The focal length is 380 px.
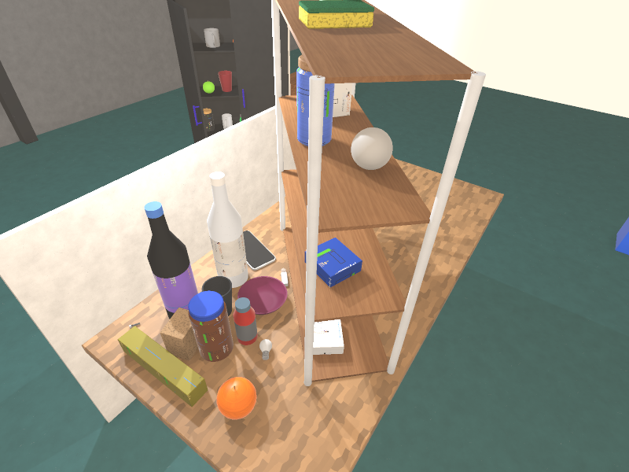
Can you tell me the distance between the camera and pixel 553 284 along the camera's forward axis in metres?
2.035

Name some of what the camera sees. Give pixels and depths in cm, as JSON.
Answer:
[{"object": "bottle", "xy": [169, 262], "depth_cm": 73.6}, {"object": "phone", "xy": [256, 252], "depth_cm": 103.2}, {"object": "box", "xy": [328, 337], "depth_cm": 79.8}]

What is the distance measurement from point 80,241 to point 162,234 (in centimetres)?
48.6

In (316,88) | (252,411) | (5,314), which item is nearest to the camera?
(316,88)

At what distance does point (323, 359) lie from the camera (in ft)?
2.593

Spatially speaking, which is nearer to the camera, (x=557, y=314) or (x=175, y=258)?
(x=175, y=258)

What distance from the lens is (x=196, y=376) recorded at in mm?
711

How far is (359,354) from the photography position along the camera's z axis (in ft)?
2.628

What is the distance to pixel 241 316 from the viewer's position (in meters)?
0.762

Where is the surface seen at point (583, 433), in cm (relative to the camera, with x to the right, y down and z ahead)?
(102.8, 75.5, 144.0)

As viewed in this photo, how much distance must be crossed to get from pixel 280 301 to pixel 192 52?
169.0 centimetres

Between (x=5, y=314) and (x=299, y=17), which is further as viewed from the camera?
(x=5, y=314)

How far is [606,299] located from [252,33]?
2.461 m

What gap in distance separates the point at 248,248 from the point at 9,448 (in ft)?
3.938

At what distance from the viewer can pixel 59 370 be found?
158.1 centimetres

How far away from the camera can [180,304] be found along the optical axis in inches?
32.06

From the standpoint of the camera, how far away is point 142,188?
1143 mm

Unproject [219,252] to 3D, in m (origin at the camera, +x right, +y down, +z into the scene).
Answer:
(-0.217, 0.037, 0.865)
